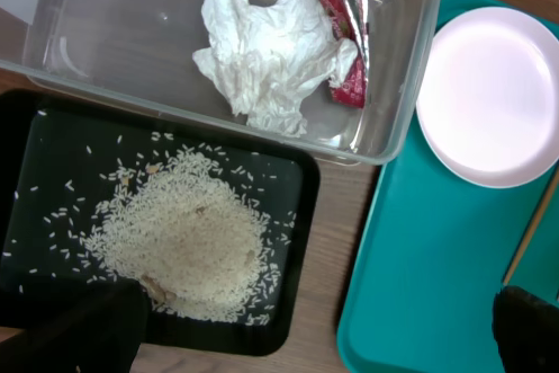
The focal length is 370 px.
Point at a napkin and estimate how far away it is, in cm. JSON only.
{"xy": [264, 51], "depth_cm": 32.5}
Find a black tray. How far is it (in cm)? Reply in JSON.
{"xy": [11, 160], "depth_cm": 31.2}
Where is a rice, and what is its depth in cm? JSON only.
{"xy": [186, 238], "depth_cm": 34.3}
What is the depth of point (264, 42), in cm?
32.4
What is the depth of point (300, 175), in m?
0.36
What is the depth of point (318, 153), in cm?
36.7
